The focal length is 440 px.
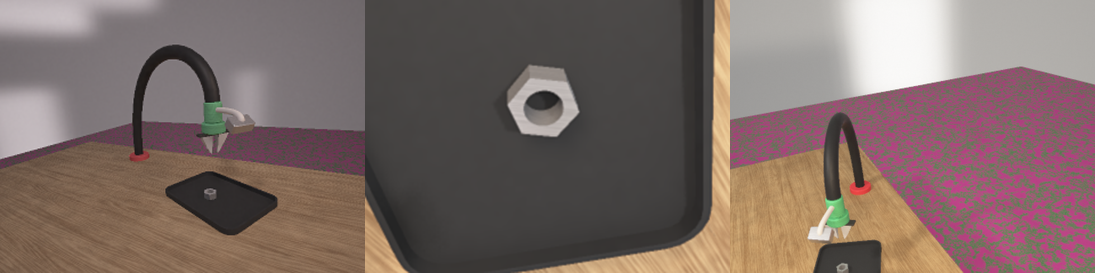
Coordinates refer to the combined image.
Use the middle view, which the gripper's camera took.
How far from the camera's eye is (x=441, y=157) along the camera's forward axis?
0.834 feet

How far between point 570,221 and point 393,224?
0.373 ft

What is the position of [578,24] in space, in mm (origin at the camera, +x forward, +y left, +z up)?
(218, -15, 56)

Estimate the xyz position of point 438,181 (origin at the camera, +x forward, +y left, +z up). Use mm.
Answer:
(263, 66, -28)

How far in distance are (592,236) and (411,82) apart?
0.16 m

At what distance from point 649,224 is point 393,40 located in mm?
196

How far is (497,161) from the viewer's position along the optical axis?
25.8 cm

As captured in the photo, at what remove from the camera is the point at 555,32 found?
21.9 cm

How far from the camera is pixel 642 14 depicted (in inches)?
8.58

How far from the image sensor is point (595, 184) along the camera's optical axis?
0.27m

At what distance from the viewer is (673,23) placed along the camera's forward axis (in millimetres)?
222

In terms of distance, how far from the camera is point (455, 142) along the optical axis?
249 millimetres

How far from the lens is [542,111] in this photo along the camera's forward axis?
241mm
